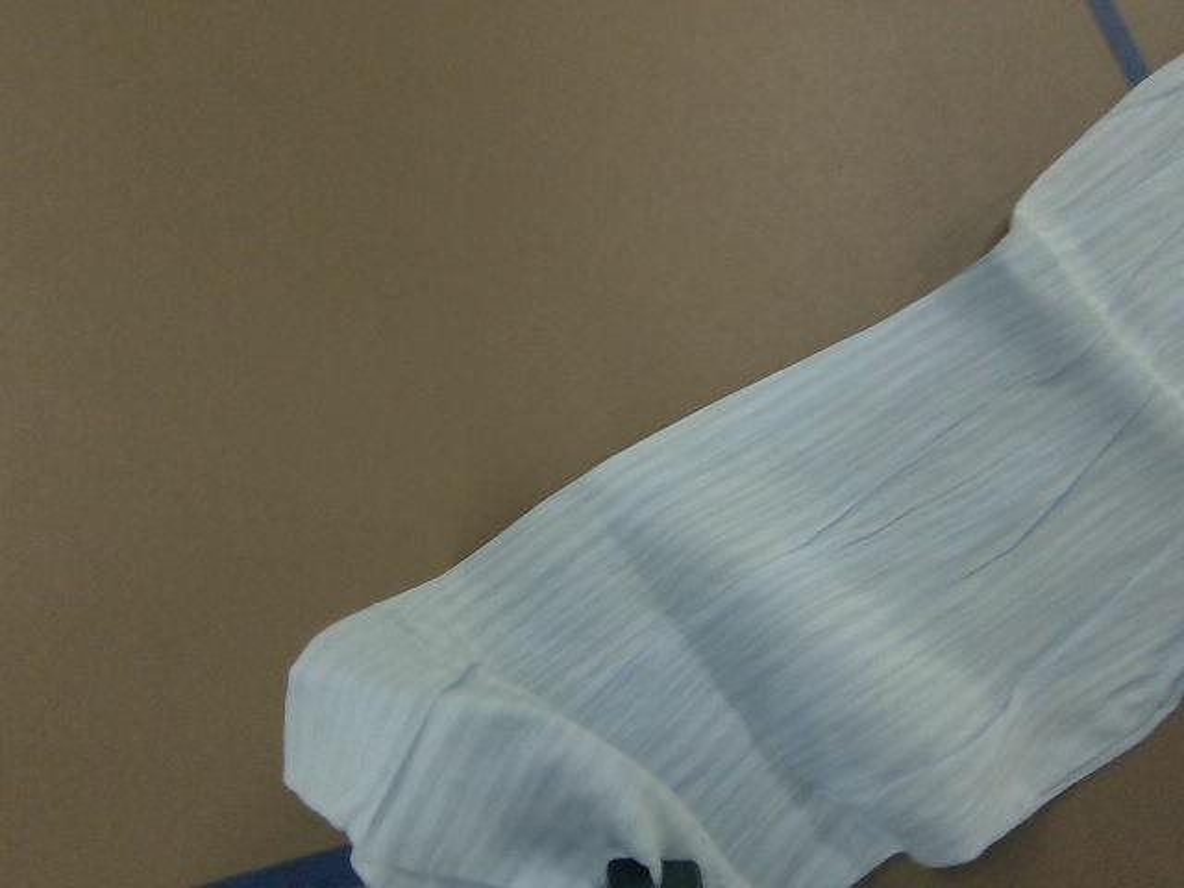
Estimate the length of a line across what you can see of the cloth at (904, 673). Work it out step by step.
Physical span: about 13.3 cm
Edge pixels: (721, 400), (1009, 829)
Apparent span = sqrt((1009 - 721)^2 + (829 - 400)^2) = 517 px
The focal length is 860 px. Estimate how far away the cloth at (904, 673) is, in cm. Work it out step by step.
Depth = focal length * physical span / apparent span = 860 * 13.3 / 517 = 22.1 cm
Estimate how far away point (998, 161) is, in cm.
28.2
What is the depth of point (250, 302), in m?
0.248
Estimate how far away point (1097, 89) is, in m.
0.295
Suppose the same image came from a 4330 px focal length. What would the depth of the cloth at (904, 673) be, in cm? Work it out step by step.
Depth = focal length * physical span / apparent span = 4330 * 13.3 / 517 = 111.4 cm
